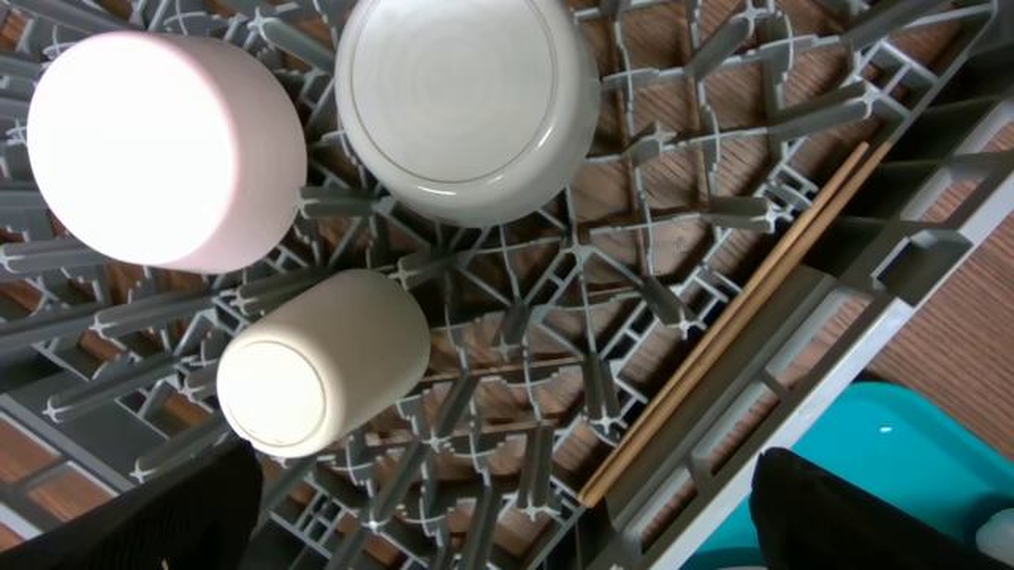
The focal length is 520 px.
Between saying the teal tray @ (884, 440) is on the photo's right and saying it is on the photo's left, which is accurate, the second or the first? The first.
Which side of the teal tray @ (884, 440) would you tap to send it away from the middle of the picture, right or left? Left.
